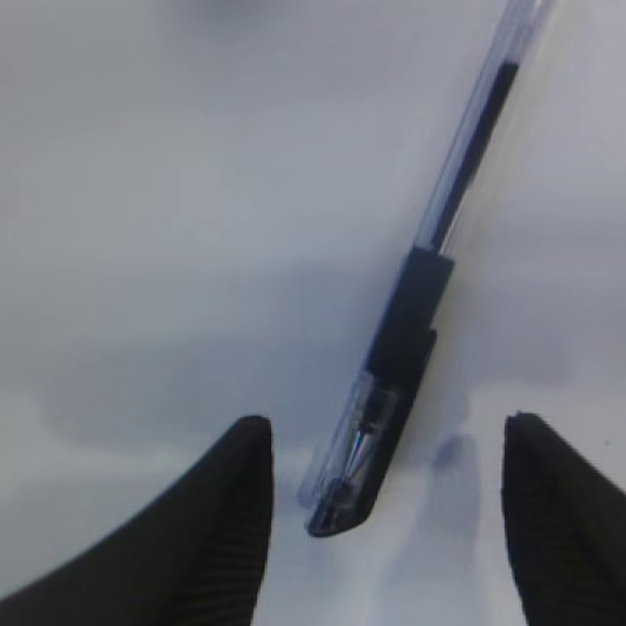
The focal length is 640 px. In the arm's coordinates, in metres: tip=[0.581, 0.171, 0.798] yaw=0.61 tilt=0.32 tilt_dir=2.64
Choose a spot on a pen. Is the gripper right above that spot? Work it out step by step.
Pen: pixel (384, 391)
Going straight down, the gripper lands at: (399, 427)
Error right in the image ~ -0.004 m
Error up in the image ~ 0.009 m
Image right, in the arm's axes = (cos(yaw), sin(yaw)) = (cos(0.61), sin(0.61)) = (0.820, 0.573)
Image up, in the arm's axes = (-sin(yaw), cos(yaw)) = (-0.573, 0.820)
Move = error right * image right + error up * image up = -0.004 * (0.820, 0.573) + 0.009 * (-0.573, 0.820) = (-0.008, 0.005) m
New position = tip + move = (0.581, 0.171) + (-0.008, 0.005) = (0.573, 0.176) m
Distance to move = sqrt((-0.008)**2 + 0.005**2) = 0.009 m
Lined up (within 0.02 m)? 0.009 < 0.02, so yes
